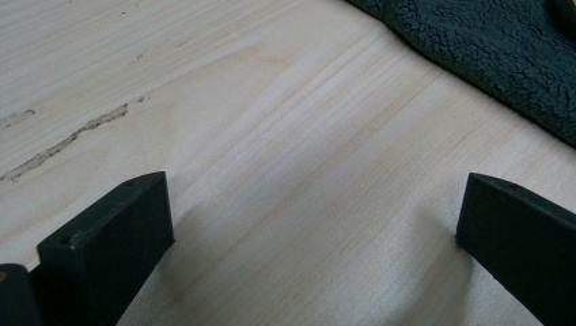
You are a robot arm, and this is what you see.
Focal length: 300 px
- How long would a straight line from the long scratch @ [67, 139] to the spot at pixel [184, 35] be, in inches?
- 2.7 inches
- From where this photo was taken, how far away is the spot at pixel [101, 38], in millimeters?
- 139 millimeters
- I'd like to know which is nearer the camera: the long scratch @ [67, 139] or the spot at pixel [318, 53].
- The long scratch @ [67, 139]
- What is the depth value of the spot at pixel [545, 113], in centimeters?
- 11.6 centimeters
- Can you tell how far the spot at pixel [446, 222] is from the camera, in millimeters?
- 100 millimeters
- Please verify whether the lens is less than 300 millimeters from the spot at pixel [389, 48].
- Yes
